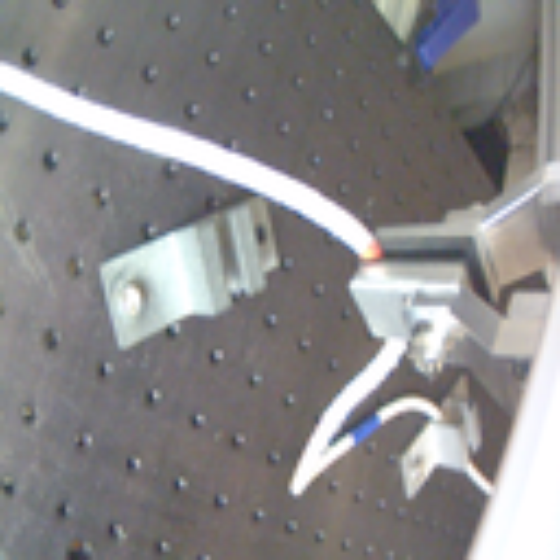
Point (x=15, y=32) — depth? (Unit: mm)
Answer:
163 millimetres
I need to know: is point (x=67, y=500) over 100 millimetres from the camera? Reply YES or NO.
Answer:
YES
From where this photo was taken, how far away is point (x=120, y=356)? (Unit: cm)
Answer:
19.3 centimetres
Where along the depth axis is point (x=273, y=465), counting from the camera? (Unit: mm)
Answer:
242 millimetres
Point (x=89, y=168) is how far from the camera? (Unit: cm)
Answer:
18.5 centimetres
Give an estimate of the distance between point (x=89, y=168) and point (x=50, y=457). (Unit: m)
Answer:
0.092 metres
